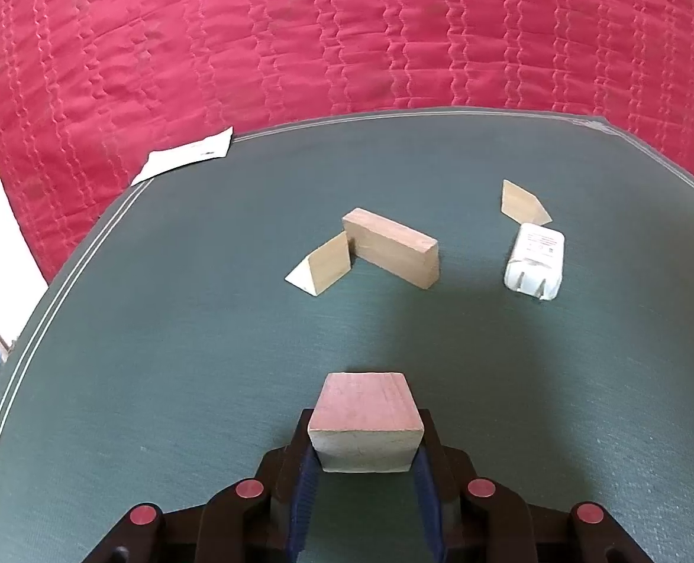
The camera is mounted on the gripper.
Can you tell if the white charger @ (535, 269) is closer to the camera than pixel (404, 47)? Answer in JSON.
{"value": true}
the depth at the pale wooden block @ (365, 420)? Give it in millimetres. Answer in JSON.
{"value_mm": 94}
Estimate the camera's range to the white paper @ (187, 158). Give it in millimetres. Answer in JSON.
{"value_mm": 455}
